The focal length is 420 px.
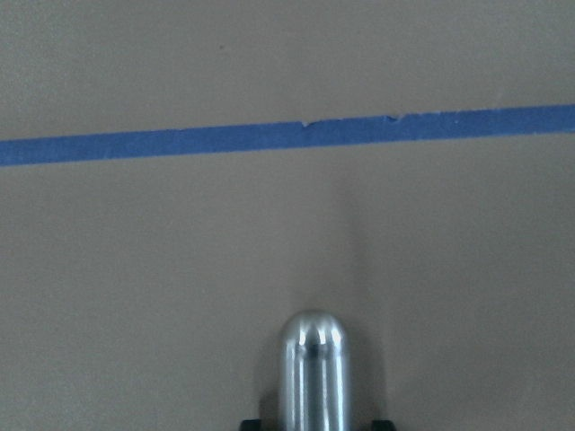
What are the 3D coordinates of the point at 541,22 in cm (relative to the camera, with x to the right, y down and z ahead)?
(9.1, -7.0, 14.9)

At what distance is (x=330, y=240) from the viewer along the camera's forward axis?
0.507 ft

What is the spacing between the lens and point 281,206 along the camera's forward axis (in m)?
0.155

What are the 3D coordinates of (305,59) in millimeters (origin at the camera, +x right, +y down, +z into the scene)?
(6, -58, 154)

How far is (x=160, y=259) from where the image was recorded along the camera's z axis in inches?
6.24

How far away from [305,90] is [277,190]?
0.126 ft

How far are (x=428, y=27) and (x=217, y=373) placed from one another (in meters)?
0.150

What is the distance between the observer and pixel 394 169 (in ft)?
0.501

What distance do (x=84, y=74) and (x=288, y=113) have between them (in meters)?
0.079

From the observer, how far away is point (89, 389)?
6.35 inches

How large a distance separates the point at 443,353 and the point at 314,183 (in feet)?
0.257

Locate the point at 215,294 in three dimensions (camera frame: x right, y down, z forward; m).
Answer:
(-0.027, 0.029, 0.157)

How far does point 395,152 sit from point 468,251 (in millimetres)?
45

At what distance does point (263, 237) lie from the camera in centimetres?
15.6

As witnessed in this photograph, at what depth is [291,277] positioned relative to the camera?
6.11 inches

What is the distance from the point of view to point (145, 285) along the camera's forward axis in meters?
0.159

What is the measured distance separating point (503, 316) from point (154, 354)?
13.0cm

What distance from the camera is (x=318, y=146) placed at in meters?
0.154
